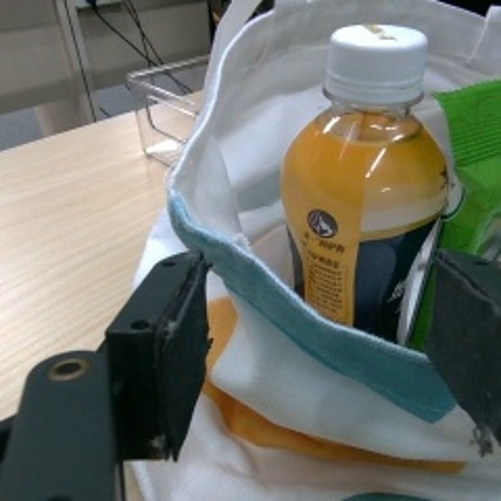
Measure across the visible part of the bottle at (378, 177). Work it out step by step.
Real size ≈ 5.7 cm
Edge pixels: (292, 144), (446, 203)
Apparent size = √((446 − 292)² + (203 − 144)²) = 165 px
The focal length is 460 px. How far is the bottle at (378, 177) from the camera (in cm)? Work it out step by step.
Depth = focal length × real size ÷ apparent size = 460 × 5.7 ÷ 165 = 15.9 cm
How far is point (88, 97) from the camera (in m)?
1.544
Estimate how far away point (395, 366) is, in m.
0.114
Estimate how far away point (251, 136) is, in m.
0.229
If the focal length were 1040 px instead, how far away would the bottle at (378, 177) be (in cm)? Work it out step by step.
Depth = focal length × real size ÷ apparent size = 1040 × 5.7 ÷ 165 = 35.9 cm
